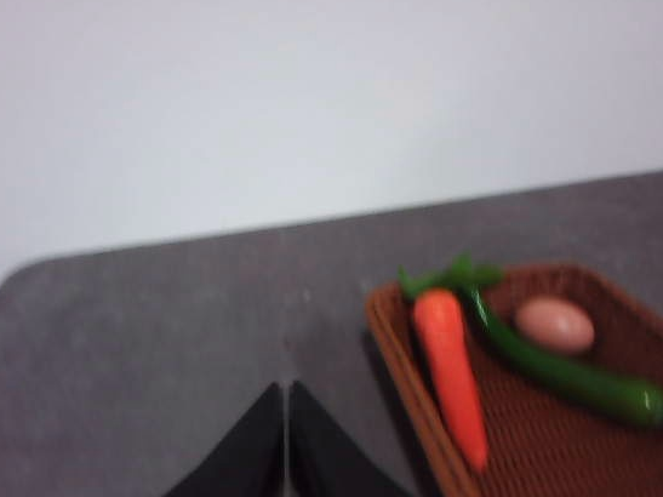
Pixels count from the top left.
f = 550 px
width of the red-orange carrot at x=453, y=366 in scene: 2.8 cm
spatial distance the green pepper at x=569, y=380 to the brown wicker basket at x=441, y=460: 14.3 cm
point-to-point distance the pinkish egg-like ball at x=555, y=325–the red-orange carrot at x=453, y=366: 9.9 cm
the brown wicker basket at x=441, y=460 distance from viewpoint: 30.4 cm
